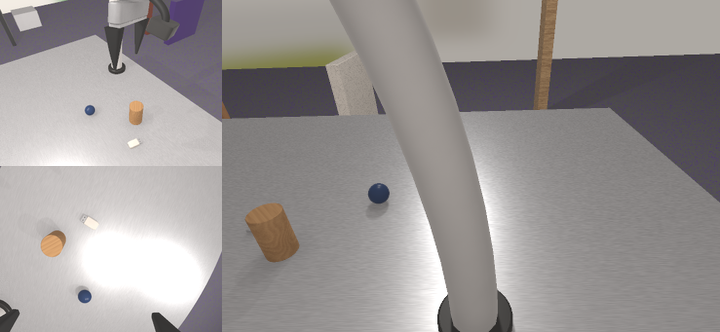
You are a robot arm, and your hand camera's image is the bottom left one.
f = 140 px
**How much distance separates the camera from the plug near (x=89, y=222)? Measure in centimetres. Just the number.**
35.1

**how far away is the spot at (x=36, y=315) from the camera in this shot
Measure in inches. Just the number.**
15.5

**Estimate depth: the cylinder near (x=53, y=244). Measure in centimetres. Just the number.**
27.9

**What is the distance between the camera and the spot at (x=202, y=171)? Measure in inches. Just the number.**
15.4

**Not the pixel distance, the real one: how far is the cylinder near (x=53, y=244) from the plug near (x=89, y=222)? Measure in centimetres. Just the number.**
11.2

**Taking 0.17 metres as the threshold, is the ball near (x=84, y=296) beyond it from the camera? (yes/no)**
Yes

